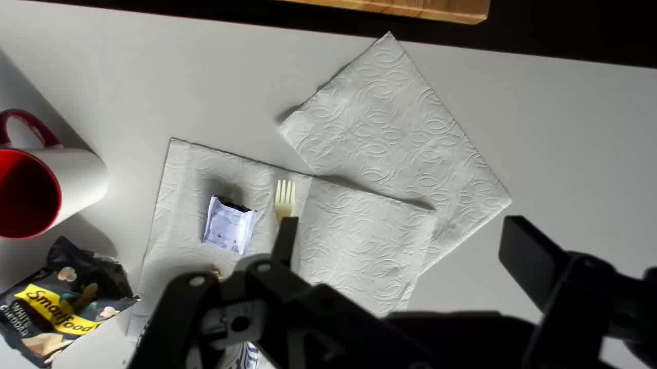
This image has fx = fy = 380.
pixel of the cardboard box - Cardboard box not found
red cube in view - N
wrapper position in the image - (228, 226)
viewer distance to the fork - 48 cm
